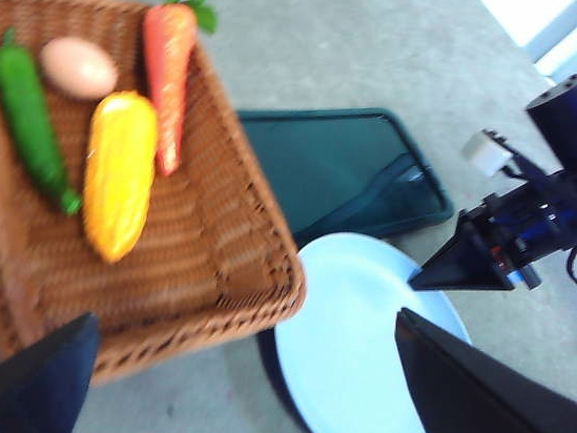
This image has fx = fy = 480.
Query: In the camera's view, shifting the gripper which way, left or right, would narrow the sideways gap to the corn?
Result: Left.
Query: Right or left: which direction should I push the corn to close its gap with the photo's centre line?
Result: Right.
